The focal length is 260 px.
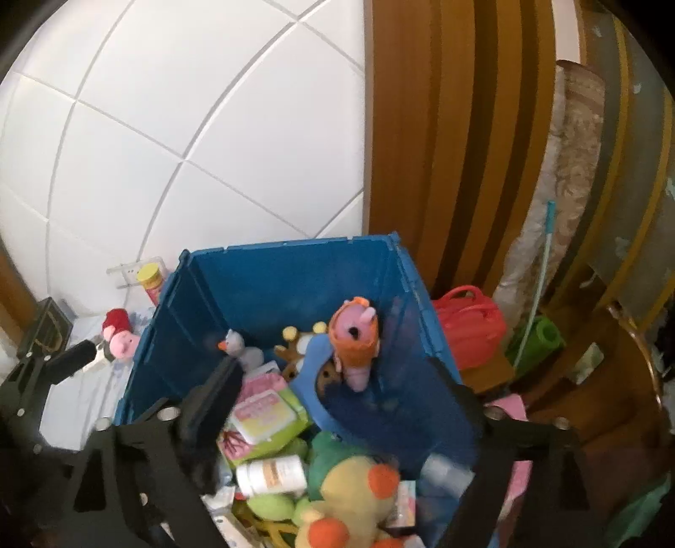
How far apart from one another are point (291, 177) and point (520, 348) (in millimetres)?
1094

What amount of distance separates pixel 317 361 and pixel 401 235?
14.36 inches

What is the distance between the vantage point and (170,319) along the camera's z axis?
13.61 inches

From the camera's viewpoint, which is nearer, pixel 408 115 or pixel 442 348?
pixel 442 348

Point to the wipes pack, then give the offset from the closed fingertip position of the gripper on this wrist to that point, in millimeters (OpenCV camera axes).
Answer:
(262, 417), offset (-97, 143, 191)

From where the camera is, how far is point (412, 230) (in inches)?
24.22

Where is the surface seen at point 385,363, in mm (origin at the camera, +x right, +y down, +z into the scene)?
(101, 144, 476)

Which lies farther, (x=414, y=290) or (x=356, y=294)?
(x=356, y=294)

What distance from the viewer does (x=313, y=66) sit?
407 mm

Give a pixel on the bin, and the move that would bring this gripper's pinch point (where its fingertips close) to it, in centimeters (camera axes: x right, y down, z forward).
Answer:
(287,270), offset (-8.7, -7.1, 35.8)

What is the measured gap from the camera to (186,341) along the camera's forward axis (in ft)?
1.245

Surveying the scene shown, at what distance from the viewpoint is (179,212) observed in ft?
1.919

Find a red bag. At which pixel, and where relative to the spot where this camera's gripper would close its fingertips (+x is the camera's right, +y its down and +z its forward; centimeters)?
(468, 328), offset (37.4, 7.2, 51.2)

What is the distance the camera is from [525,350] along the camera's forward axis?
0.887 m

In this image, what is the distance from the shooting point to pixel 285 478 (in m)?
0.239

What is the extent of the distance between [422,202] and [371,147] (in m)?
0.180

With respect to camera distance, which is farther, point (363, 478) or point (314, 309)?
point (314, 309)

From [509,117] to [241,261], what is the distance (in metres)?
0.661

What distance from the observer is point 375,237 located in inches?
18.41

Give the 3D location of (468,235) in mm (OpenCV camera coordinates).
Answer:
(361, -142, 612)
